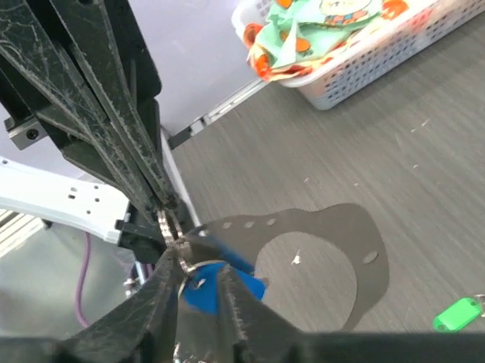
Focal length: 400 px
From fingertips to the green key at (463, 312), what's the distance, in millimetres?
372 millimetres
